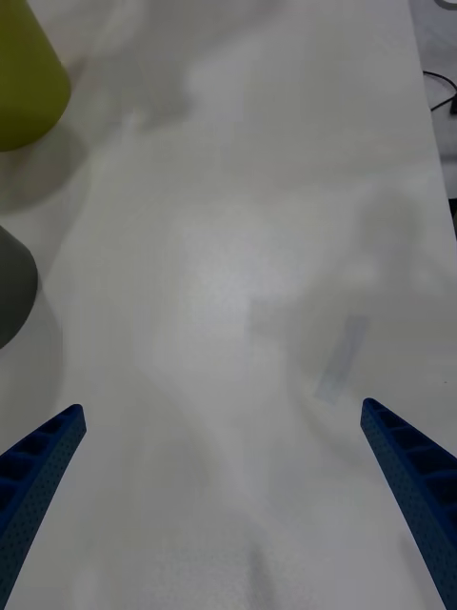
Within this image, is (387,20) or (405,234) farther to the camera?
(387,20)

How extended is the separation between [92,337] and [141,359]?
62 mm

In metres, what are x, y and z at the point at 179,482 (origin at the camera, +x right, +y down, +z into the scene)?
(-0.041, 0.153, 0.325)

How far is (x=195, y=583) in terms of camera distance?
29.7 centimetres

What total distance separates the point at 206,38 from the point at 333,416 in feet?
1.58

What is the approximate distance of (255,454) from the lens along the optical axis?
318 mm

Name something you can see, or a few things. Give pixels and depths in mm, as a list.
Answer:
- green bin (29, 87): 438 mm

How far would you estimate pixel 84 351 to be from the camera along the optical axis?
38.6 cm

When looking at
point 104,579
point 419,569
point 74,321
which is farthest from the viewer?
point 74,321

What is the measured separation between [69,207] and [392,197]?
36.2cm

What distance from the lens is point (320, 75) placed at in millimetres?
422

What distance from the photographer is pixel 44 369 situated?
0.39 meters

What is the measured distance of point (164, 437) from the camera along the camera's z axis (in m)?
0.34

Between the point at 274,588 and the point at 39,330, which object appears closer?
the point at 274,588

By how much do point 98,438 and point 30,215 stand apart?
29.1 centimetres

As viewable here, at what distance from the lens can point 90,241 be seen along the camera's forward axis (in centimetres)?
42.7

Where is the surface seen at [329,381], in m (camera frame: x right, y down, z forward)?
(0.089, 0.065, 0.325)

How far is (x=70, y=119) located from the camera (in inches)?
19.45
